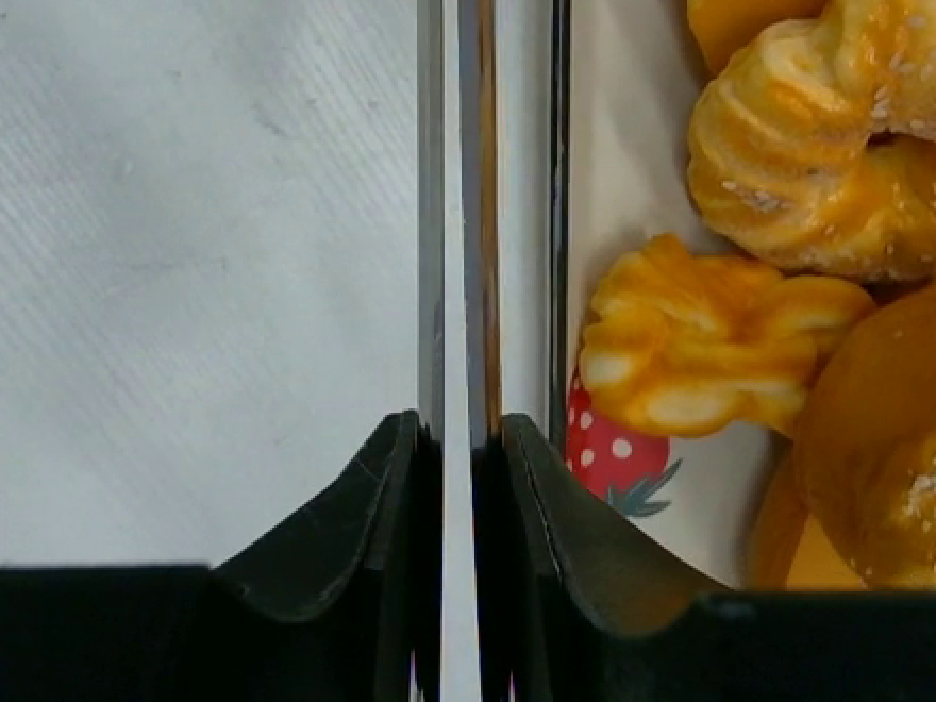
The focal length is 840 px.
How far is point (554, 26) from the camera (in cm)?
26.8
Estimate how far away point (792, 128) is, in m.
0.23
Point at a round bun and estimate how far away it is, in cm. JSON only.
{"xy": [888, 88], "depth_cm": 21.7}
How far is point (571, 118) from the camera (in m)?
0.28
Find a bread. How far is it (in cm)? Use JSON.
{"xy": [698, 343], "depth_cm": 29.0}
